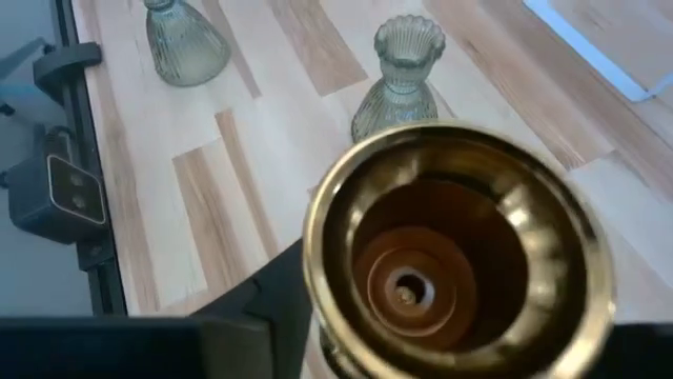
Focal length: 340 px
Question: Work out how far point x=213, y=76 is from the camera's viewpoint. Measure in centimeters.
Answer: 30.6 centimeters.

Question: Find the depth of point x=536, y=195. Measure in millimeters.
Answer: 66 millimeters.

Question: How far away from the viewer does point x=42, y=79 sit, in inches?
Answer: 12.3 inches.

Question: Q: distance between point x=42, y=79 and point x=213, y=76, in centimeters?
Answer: 16.1 centimeters.

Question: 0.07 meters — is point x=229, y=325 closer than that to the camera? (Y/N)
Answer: Y.

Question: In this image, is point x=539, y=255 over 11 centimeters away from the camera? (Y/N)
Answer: N.

